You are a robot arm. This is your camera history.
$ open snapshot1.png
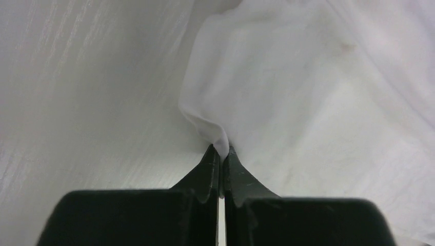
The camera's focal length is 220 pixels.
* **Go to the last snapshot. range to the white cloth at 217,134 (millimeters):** 144
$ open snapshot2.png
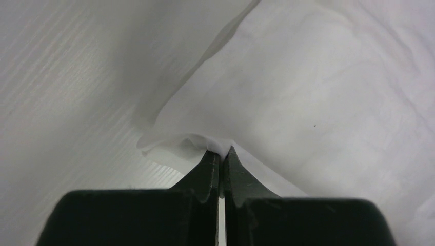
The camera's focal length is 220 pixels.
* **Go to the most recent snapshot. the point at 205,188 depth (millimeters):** 79
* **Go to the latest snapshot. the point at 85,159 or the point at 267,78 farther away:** point at 267,78
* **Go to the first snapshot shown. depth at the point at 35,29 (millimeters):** 99
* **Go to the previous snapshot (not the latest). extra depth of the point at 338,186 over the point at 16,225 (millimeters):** 61
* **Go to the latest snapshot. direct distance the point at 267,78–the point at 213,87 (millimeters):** 54
